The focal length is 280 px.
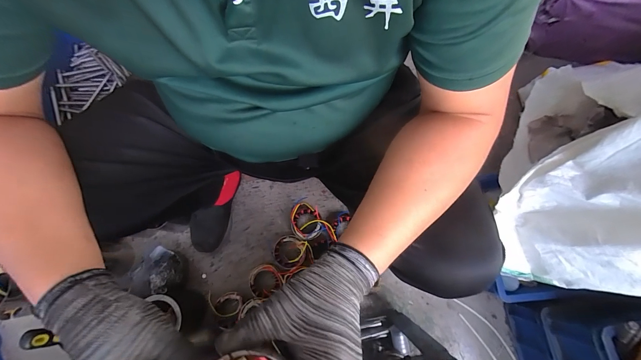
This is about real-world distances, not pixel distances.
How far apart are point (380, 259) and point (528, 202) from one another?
429 millimetres

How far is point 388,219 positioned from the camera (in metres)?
0.303

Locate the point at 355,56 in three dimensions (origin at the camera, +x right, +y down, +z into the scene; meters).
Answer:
(0.035, -0.123, 0.282)

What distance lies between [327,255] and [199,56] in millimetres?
230

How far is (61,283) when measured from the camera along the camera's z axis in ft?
0.826

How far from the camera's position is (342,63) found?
0.290 m

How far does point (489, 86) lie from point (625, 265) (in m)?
0.388

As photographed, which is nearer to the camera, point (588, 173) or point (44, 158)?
point (44, 158)

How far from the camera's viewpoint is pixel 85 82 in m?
0.852

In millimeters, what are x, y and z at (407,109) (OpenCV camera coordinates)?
(138, -112, 452)

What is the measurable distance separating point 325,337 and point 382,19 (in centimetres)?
27.2

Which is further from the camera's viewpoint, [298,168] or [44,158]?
[298,168]

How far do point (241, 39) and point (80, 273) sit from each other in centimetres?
26.6

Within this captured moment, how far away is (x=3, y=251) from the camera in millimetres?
261

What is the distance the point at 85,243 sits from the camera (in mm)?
297

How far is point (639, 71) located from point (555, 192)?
372 millimetres

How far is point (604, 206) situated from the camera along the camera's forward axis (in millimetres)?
473

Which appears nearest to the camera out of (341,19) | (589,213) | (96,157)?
(341,19)

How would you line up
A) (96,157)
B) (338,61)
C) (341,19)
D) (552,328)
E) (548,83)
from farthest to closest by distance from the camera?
(548,83), (552,328), (96,157), (338,61), (341,19)

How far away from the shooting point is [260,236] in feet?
2.695

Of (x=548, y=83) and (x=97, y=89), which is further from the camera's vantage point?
(x=97, y=89)

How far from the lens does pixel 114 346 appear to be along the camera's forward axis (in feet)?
0.789

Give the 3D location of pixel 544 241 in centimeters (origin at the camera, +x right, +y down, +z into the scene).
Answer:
(39.9, 10.9, 50.6)
